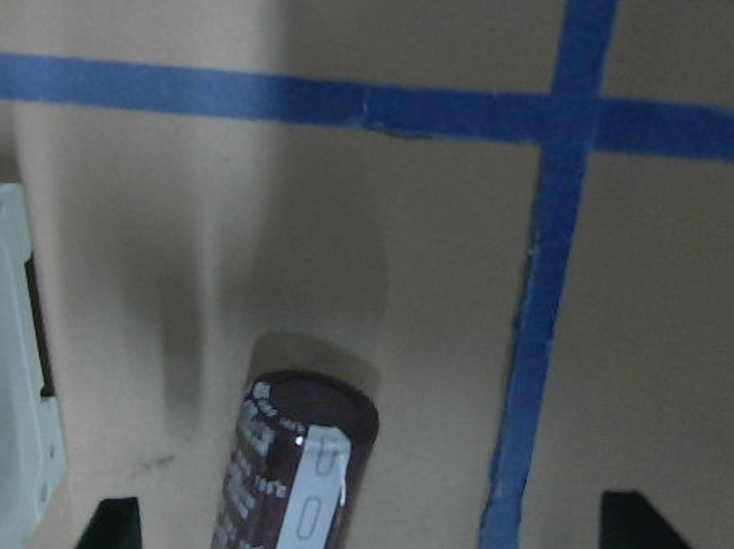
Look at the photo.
For alignment with the capacitor, would you move the gripper left or right? Answer: Left
Tell me the up/down offset of the capacitor relative to the end effector's line of sight in the wrist image. Answer: 0.5 cm up
From where this photo was taken, how far away is the capacitor? Answer: Approx. 15.4 cm
